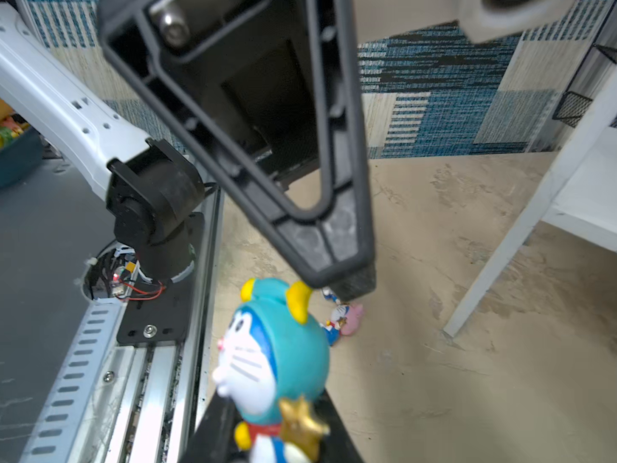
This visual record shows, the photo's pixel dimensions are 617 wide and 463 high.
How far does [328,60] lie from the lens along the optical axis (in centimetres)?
6.4

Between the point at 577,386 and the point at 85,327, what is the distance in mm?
490

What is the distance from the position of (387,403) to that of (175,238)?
25.9 centimetres

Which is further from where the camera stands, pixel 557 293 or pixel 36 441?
pixel 557 293

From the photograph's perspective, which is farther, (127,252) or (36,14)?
(36,14)

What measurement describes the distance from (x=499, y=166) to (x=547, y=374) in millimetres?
408

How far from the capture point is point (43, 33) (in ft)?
1.35

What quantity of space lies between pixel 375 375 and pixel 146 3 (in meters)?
0.31

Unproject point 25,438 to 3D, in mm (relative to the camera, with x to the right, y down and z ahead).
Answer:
(-236, 161, 216)

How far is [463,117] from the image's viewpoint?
65.9 centimetres

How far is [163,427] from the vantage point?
0.796 feet

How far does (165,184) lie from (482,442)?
1.128 ft

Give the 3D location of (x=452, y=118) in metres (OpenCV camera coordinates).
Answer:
(0.303, -0.230, 0.656)

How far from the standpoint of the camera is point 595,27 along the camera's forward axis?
592mm

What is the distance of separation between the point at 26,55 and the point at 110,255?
22.5cm

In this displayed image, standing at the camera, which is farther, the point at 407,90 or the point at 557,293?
the point at 407,90

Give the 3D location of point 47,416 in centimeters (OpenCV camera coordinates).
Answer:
(-22.9, 15.2, 22.9)

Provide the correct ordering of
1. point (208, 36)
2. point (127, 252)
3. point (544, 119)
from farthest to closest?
point (544, 119), point (127, 252), point (208, 36)

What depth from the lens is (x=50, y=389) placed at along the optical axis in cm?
24.2

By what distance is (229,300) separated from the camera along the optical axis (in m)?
0.34

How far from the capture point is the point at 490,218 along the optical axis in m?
0.48

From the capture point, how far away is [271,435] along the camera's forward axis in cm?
6.3

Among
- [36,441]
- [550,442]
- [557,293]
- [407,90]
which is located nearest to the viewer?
[36,441]
